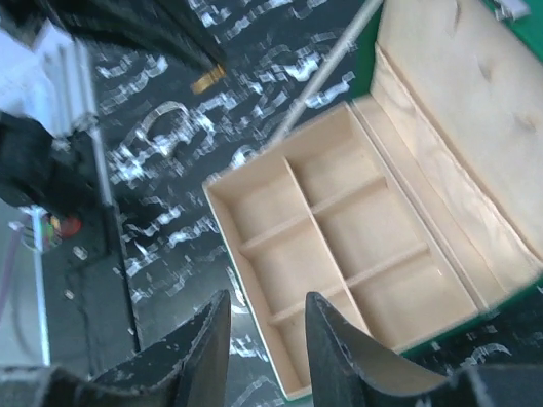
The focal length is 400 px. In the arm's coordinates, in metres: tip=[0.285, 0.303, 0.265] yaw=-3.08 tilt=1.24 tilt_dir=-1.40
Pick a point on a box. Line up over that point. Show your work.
Box: at (422, 200)
Where the gripper would land: (354, 355)
Offset right in the picture ≈ 0.074 m
Offset up in the picture ≈ 0.118 m
Picture right, in the arm's axes = (cos(yaw), sin(yaw)) = (cos(-3.08), sin(-3.08)) = (-0.998, -0.062)
Picture up, in the arm's axes = (-sin(yaw), cos(yaw)) = (0.062, -0.998)
Move = offset right × picture right + offset up × picture up = 0.074 × (-0.998, -0.062) + 0.118 × (0.062, -0.998) = (-0.067, -0.122) m
New position = tip + move = (0.285, 0.303) + (-0.067, -0.122) = (0.218, 0.181) m
Length of the move = √((-0.067)² + (-0.122)²) = 0.139 m
Lined up already (within 0.02 m)? 0.139 ≥ 0.02, so no
